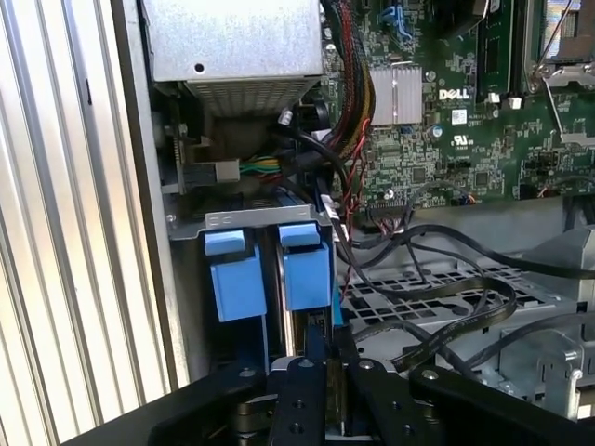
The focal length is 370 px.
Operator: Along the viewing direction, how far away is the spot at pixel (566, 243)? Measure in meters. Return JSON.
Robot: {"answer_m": 0.262}
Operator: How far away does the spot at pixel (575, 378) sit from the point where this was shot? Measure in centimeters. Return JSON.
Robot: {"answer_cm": 19.1}
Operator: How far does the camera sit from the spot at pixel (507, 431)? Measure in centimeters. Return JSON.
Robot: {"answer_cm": 7.8}
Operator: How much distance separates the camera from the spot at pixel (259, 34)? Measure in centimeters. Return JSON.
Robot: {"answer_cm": 13.3}
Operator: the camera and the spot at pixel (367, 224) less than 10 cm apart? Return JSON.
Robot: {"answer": false}
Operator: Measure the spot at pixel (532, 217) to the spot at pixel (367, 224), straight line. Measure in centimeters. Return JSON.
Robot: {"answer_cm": 16.5}
